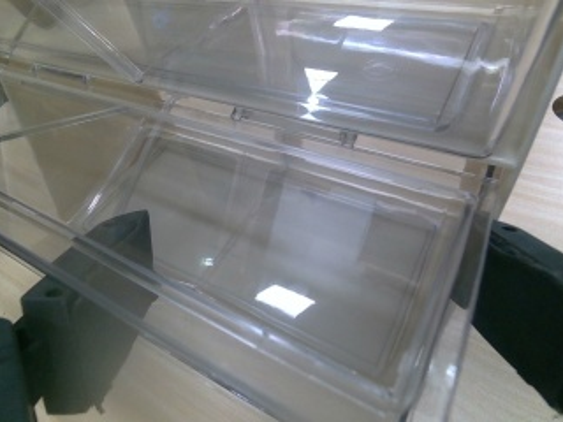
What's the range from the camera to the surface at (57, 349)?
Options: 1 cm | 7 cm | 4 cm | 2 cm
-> 7 cm
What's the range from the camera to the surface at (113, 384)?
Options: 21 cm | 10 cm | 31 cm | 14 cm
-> 21 cm
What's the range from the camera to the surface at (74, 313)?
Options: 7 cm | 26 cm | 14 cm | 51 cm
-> 7 cm
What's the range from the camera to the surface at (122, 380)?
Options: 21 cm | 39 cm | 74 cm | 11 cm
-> 21 cm
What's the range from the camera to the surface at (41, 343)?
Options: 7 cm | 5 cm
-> 7 cm
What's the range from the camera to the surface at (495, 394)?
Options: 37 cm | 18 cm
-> 18 cm
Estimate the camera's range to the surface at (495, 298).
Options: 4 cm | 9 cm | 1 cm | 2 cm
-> 9 cm
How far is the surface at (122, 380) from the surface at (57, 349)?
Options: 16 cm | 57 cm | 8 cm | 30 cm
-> 16 cm
